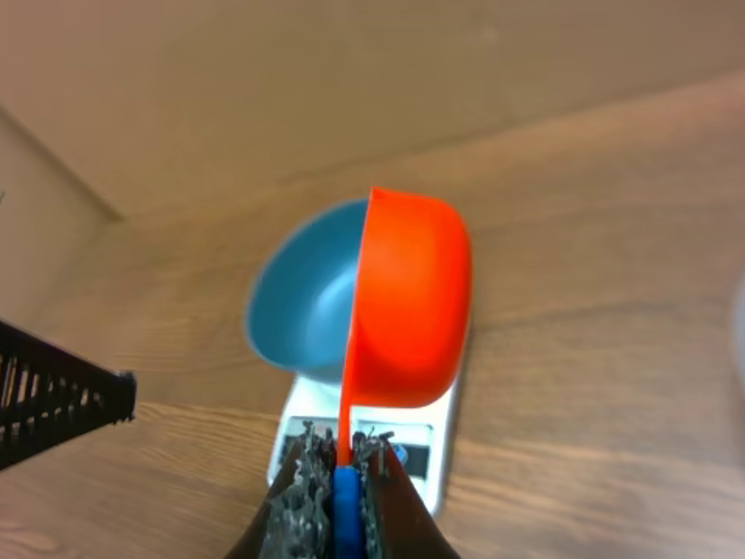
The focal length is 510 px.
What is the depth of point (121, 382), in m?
0.22
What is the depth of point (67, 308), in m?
0.89
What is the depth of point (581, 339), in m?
0.38
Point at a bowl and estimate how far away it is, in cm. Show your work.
Location: (297, 320)
Edges: (290, 369), (312, 219)
Apparent span = sqrt((312 - 290)^2 + (369 - 219)^2) = 152 px
Real span: about 13.8 cm
Depth = focal length * real span / apparent span = 510 * 13.8 / 152 = 46.3 cm
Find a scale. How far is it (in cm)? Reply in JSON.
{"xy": [421, 426], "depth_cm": 37.4}
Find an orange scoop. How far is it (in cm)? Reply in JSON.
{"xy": [415, 256], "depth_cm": 10.8}
